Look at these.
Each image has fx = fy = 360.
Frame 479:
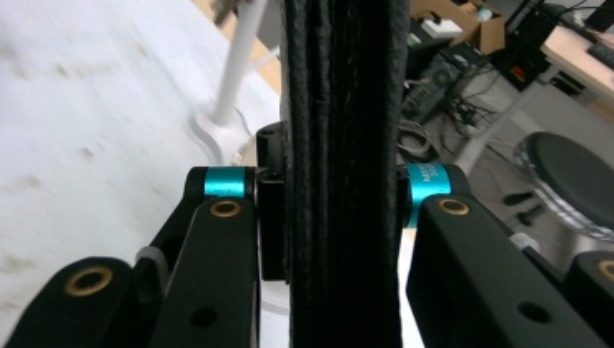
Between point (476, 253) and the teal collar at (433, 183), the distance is 28 millimetres.
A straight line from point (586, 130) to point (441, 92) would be 596 millimetres long.
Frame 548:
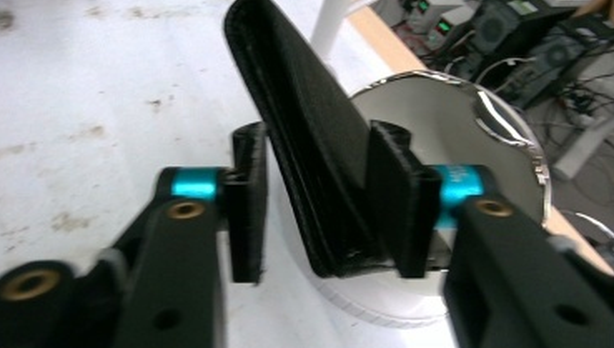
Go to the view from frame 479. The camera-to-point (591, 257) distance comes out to 66 millimetres.
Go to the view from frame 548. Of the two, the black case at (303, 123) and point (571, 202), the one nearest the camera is the black case at (303, 123).
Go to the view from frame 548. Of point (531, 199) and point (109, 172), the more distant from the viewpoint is point (109, 172).
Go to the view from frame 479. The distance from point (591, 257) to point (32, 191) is 360 millimetres.
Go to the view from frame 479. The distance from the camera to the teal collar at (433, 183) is 90 millimetres.
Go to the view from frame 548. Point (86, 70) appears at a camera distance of 291 millimetres.
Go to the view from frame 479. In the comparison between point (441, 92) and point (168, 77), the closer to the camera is point (168, 77).
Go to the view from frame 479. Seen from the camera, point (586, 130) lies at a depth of 1548 millimetres.
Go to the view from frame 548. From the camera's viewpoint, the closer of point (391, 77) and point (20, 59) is point (391, 77).
